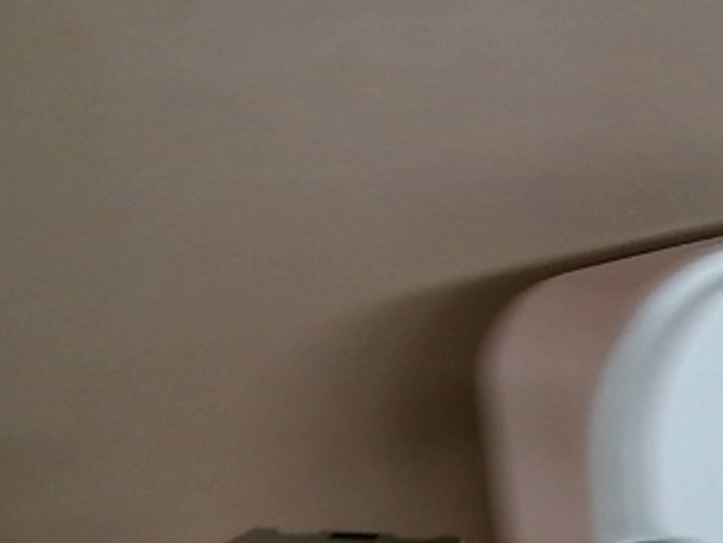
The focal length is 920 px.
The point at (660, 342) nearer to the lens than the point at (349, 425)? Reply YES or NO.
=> YES
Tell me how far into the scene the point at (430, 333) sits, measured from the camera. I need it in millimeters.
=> approximately 419 millimeters
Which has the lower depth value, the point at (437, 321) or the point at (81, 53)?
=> the point at (81, 53)
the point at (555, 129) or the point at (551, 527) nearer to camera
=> the point at (551, 527)
